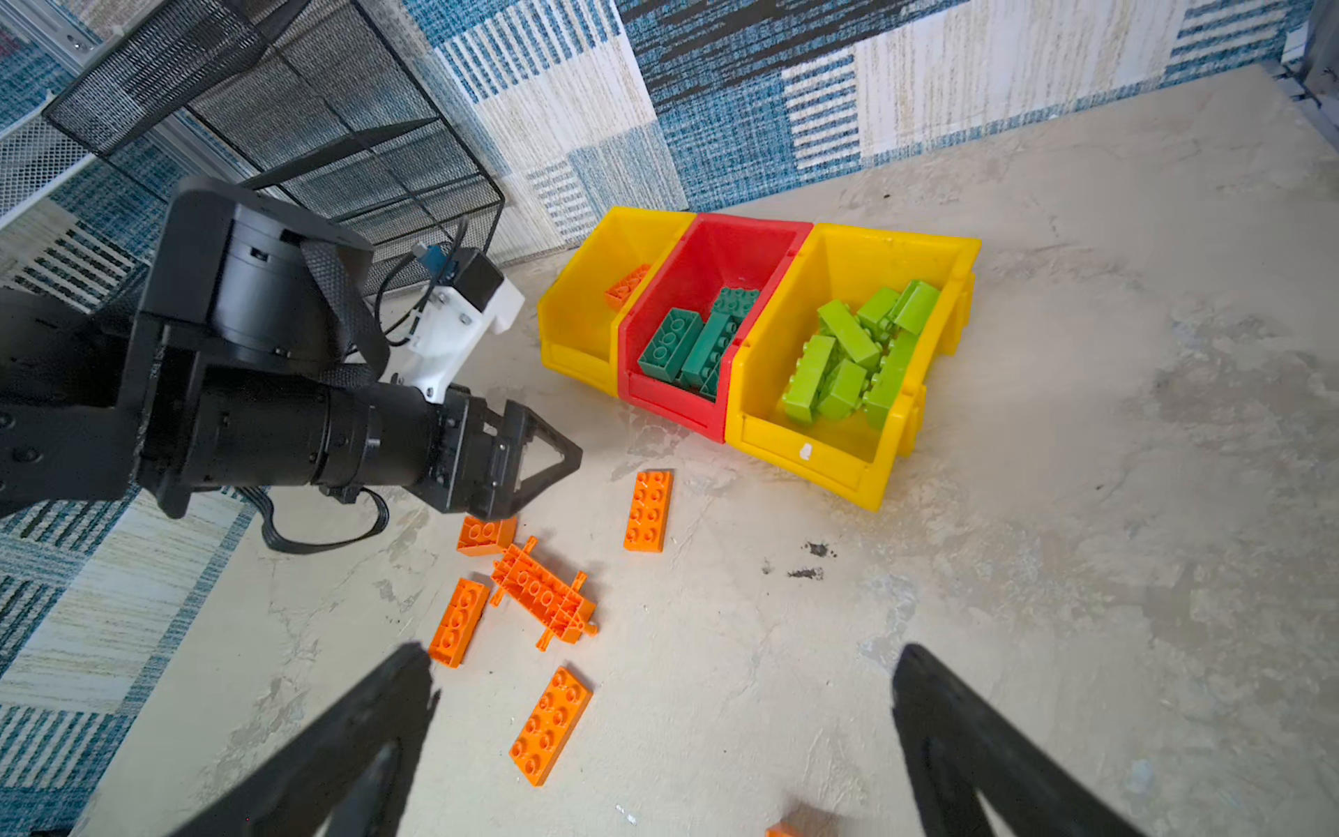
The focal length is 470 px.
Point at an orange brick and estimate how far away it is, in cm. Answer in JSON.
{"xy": [555, 716], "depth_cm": 33.5}
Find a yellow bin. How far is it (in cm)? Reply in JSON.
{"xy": [848, 259], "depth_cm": 38.1}
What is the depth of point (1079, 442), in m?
0.303
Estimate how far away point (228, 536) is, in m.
0.677
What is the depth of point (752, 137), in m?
0.540
